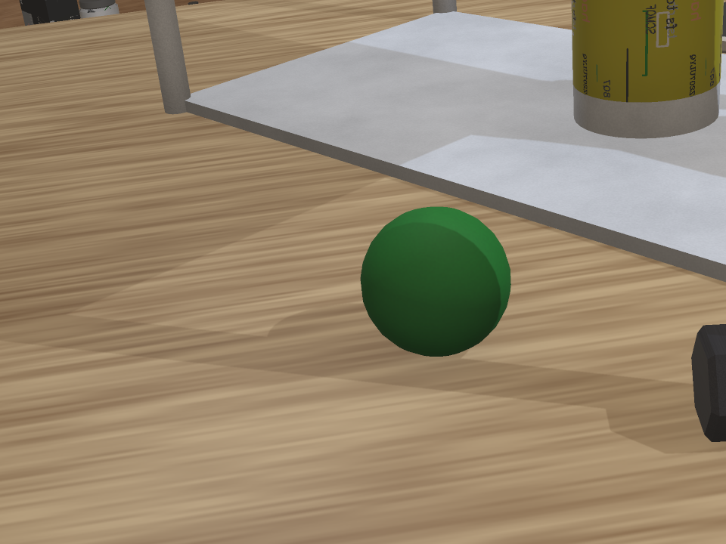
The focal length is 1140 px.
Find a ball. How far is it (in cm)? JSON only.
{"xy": [435, 281], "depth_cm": 30.5}
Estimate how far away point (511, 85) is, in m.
0.53
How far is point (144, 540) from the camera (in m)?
0.27
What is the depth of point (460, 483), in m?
0.28
